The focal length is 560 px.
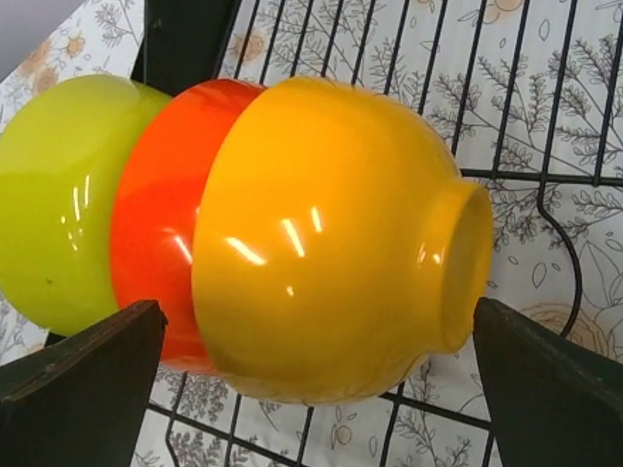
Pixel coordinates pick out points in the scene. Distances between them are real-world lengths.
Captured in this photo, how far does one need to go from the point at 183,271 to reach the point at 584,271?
14.6 centimetres

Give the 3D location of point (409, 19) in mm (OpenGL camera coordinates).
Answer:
(48, 105, -272)

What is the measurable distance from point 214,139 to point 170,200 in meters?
0.02

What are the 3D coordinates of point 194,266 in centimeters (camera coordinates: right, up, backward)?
(-3.1, -0.9, -14.8)

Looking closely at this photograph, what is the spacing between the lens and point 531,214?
220 mm

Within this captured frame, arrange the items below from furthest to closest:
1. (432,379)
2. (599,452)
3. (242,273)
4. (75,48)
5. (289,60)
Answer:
(75,48), (289,60), (432,379), (242,273), (599,452)

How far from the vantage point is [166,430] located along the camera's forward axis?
287 mm

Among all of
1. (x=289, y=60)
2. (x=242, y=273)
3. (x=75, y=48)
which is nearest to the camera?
(x=242, y=273)

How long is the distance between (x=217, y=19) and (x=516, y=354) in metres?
0.24

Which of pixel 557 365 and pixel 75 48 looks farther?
pixel 75 48

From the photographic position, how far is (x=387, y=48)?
0.28 m

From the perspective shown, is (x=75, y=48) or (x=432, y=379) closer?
(x=432, y=379)

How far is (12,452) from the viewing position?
78 mm

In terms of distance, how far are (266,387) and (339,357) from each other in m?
0.03

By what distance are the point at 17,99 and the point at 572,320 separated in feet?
1.42

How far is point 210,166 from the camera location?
16.0 centimetres

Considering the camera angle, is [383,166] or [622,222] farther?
[622,222]

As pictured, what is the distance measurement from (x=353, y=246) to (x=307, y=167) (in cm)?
2.4

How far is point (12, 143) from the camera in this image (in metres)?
0.20

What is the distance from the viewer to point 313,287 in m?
0.14

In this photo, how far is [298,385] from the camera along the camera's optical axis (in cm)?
15.5

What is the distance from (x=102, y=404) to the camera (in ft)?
0.36

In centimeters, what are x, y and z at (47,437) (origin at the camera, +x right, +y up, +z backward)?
(-4.2, -3.2, -8.7)
